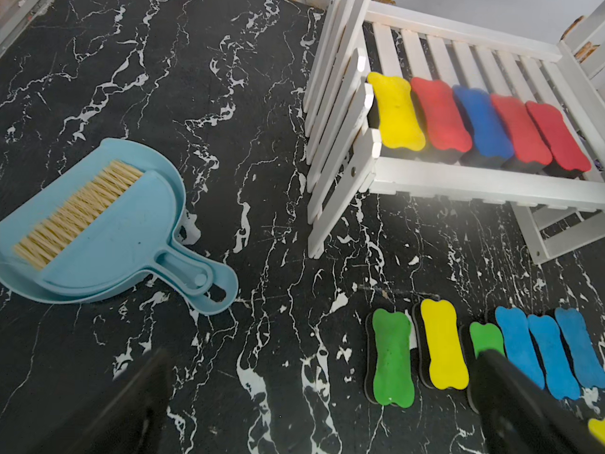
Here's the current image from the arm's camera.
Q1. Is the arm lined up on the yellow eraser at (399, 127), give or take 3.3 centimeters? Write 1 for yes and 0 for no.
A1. 0

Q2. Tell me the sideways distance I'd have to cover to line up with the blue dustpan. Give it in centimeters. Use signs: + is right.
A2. -16.4

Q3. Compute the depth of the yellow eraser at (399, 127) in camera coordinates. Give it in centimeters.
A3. 22.9

